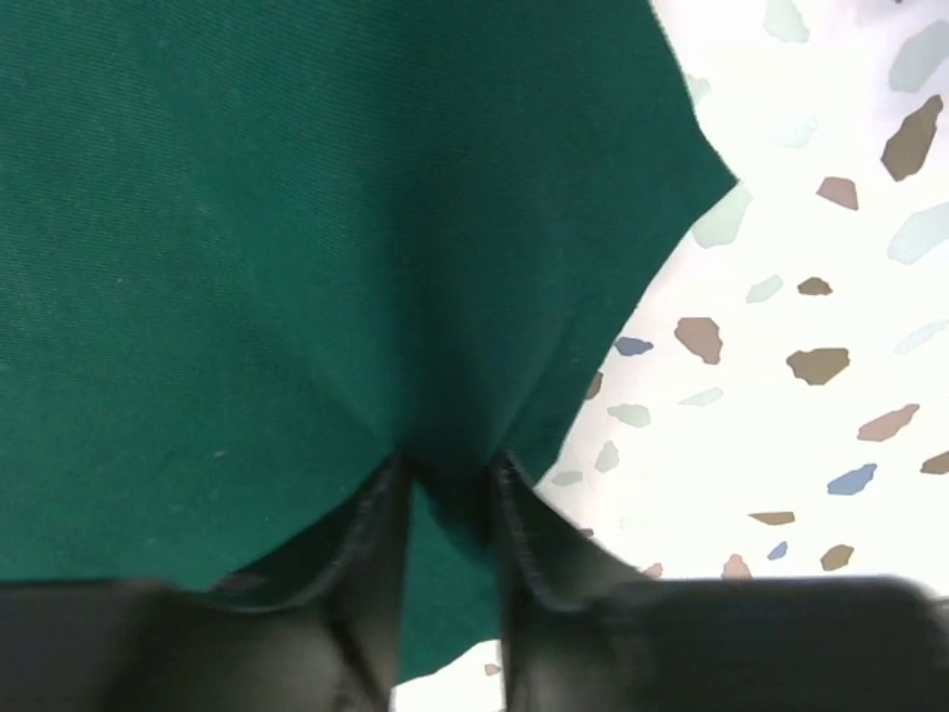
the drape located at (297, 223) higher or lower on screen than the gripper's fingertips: higher
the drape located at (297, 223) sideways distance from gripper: 35 millimeters left
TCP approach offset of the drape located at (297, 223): 33 millimeters
